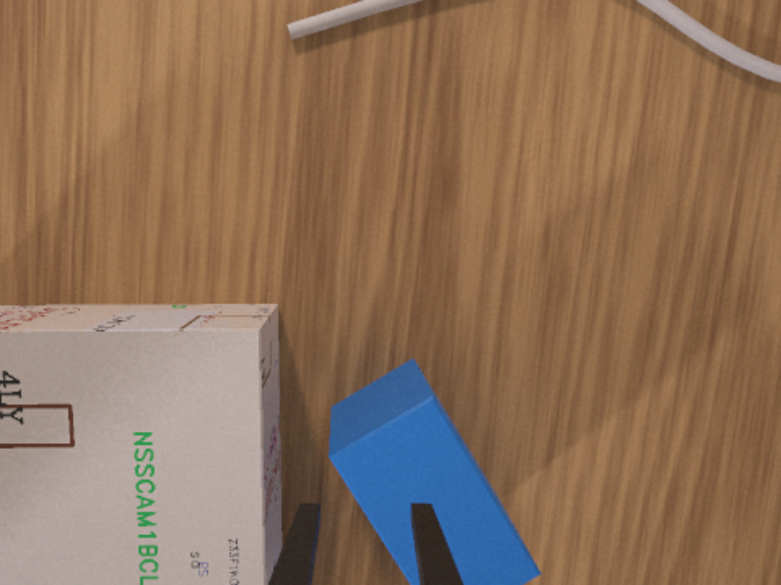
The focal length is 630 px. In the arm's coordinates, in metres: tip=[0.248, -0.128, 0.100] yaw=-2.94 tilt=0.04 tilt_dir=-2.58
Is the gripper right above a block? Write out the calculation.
Block: at (423, 465)
Going straight down, the gripper lands at: (352, 360)
Offset right in the picture: about 0.026 m
Offset up in the picture: about -0.025 m
Picture right, in the arm's axes = (cos(yaw), sin(yaw)) = (cos(-2.94), sin(-2.94)) = (-0.980, -0.200)
Picture up, in the arm's axes = (-sin(yaw), cos(yaw)) = (0.200, -0.980)
Move = offset right * picture right + offset up * picture up = 0.026 * (-0.980, -0.200) + (-0.025) * (0.200, -0.980) = (-0.030, 0.019) m
Target = tip + move = (0.248, -0.128) + (-0.030, 0.019) = (0.218, -0.109) m
Length of the move = sqrt((-0.030)^2 + 0.019^2) = 0.036 m
Lined up (within 0.02 m)? 0.036 >= 0.02, so no
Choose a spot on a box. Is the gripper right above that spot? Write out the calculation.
Box: at (75, 444)
Going straight down, the gripper lands at: (352, 360)
Offset right in the picture: about -0.103 m
Offset up in the picture: about -0.016 m
Picture right, in the arm's axes = (cos(yaw), sin(yaw)) = (cos(-2.94), sin(-2.94)) = (-0.980, -0.200)
Picture up, in the arm's axes = (-sin(yaw), cos(yaw)) = (0.200, -0.980)
Move = offset right * picture right + offset up * picture up = -0.103 * (-0.980, -0.200) + (-0.016) * (0.200, -0.980) = (0.098, 0.036) m
Target = tip + move = (0.248, -0.128) + (0.098, 0.036) = (0.346, -0.092) m
Length of the move = sqrt(0.098^2 + 0.036^2) = 0.104 m
Lined up (within 0.02 m)? 0.104 >= 0.02, so no
